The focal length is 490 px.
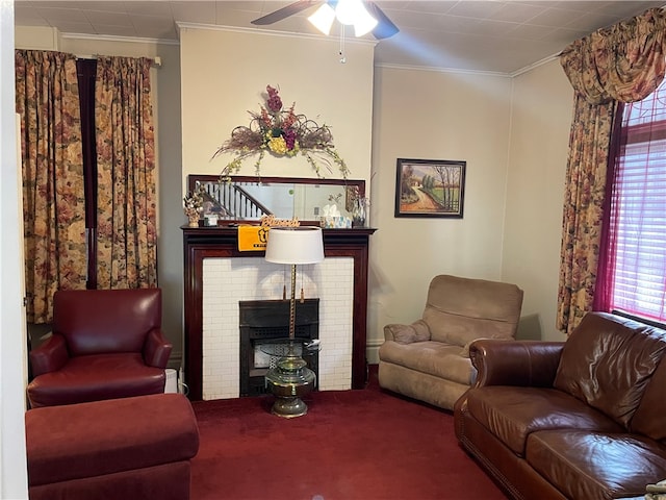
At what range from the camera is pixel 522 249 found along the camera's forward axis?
4.39 metres

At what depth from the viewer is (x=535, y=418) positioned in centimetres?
235

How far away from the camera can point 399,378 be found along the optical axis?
11.8 feet

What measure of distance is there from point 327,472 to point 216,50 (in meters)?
2.89

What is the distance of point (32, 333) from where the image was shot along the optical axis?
12.6 ft

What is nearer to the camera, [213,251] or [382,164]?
[213,251]

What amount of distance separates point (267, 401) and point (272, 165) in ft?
5.72

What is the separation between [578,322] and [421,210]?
5.40 ft

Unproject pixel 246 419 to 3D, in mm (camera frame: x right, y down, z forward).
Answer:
(-577, 1123, 3248)

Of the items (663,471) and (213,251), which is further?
(213,251)

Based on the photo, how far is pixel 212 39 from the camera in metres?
3.51

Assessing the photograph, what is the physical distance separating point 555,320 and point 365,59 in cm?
253

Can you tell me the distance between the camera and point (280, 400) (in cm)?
337

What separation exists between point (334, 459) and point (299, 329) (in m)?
1.15

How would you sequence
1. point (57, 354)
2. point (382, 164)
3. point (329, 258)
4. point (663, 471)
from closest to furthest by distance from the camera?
point (663, 471) → point (57, 354) → point (329, 258) → point (382, 164)

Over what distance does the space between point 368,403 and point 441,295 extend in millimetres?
1121

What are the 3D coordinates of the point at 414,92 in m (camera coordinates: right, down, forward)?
(0.73, -1.42, 4.40)

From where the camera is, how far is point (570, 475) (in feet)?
6.44

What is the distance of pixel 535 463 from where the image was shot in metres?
2.19

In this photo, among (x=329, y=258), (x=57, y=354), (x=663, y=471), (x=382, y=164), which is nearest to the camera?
(x=663, y=471)

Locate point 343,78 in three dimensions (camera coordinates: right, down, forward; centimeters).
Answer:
(8, -131, 376)

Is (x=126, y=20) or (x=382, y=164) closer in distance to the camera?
(x=126, y=20)

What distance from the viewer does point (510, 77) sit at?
454 centimetres
